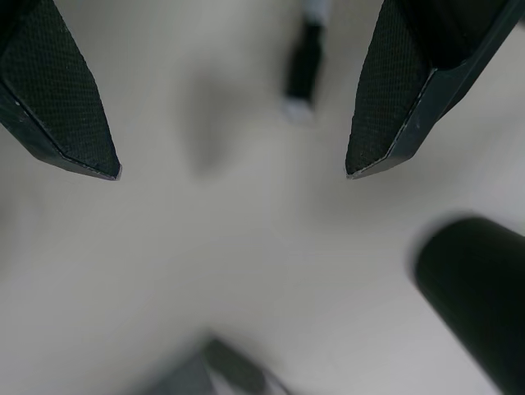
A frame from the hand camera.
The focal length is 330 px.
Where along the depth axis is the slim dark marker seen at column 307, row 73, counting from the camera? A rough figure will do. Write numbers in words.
six inches
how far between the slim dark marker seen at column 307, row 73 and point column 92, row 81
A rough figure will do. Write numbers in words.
three inches
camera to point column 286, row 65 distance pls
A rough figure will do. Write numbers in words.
six inches
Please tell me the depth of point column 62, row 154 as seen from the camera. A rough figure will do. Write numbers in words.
three inches
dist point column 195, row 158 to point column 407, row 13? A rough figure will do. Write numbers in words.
four inches
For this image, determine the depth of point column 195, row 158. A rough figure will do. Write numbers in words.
six inches
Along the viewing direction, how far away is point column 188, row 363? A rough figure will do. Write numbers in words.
eight inches
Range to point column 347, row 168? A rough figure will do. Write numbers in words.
four inches
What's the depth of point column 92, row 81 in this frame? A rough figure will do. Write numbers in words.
three inches
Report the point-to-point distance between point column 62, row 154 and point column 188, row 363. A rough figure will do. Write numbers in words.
seven inches
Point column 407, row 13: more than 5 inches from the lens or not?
no
